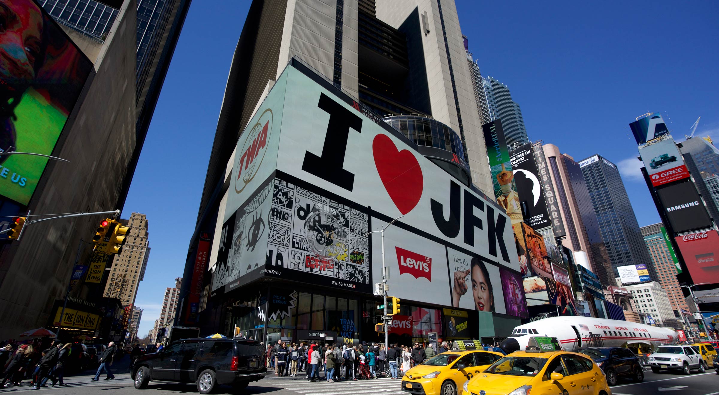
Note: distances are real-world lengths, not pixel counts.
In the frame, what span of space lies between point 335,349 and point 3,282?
2148 cm

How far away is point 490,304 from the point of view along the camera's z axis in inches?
1790

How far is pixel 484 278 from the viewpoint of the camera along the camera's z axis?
46625 mm

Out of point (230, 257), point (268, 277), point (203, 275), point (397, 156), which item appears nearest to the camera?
point (268, 277)

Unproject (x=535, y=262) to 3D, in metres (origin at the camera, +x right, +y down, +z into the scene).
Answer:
(39.61, 14.57, 77.00)

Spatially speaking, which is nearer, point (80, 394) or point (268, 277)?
point (80, 394)

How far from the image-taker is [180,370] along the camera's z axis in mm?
11711

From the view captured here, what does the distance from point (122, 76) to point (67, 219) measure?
53.8 feet

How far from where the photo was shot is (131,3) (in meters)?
35.2

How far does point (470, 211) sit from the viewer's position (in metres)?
50.0

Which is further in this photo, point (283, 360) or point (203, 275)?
point (203, 275)

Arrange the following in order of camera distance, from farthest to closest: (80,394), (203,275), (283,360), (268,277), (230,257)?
(203,275), (230,257), (268,277), (283,360), (80,394)

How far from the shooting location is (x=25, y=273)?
24750mm

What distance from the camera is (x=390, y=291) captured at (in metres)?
31.2

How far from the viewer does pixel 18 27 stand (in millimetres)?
22406

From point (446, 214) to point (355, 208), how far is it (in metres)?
16.8

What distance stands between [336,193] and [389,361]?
15490 millimetres

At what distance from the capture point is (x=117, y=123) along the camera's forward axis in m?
42.1

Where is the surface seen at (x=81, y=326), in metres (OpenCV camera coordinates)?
(-30.98, 14.38, 38.22)

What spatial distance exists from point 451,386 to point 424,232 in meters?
27.9

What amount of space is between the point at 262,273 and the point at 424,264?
18.9m

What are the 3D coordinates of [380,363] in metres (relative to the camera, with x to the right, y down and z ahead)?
(1.27, 10.31, 21.27)

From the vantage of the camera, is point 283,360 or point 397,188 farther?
point 397,188
